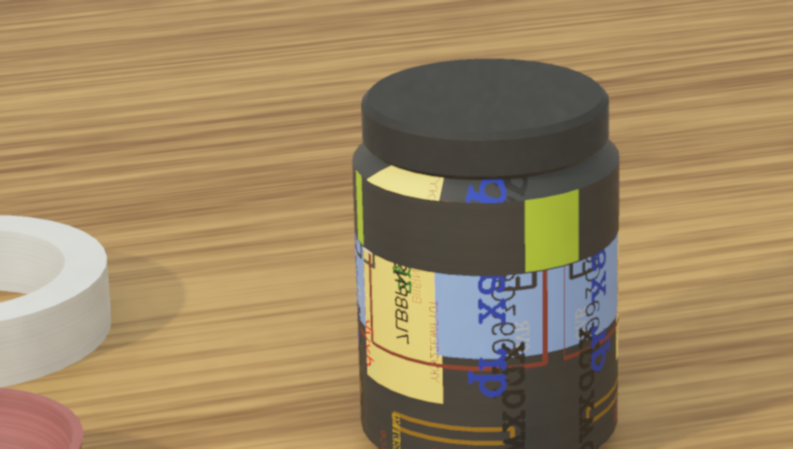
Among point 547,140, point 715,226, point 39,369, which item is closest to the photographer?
point 547,140

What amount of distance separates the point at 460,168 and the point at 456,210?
0.040 ft

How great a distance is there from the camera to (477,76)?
76.2cm

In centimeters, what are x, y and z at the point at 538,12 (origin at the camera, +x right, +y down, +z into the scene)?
(7.1, -10.6, 123.0)

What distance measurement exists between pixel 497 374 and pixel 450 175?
0.063 m

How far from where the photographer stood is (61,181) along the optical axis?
101.8 cm

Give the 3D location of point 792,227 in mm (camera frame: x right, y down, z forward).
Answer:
(152, 1, 948)

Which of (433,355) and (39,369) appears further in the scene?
(39,369)

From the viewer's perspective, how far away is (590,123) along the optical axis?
726 millimetres

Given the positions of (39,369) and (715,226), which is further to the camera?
(715,226)

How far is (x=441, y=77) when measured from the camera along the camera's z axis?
0.762 metres

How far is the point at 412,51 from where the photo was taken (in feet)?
3.852

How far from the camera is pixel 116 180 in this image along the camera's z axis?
1.018m

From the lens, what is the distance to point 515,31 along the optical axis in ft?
3.941

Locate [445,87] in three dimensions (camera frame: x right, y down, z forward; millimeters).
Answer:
(15, -42, 753)

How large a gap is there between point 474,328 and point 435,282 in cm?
1.8

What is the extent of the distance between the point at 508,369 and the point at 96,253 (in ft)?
0.663

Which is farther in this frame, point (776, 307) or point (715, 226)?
point (715, 226)

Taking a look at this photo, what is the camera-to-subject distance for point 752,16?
1.215 meters

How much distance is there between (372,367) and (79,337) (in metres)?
0.135

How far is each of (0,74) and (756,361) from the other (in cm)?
46.1

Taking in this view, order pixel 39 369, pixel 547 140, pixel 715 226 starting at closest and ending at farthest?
1. pixel 547 140
2. pixel 39 369
3. pixel 715 226

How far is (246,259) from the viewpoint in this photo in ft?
3.058
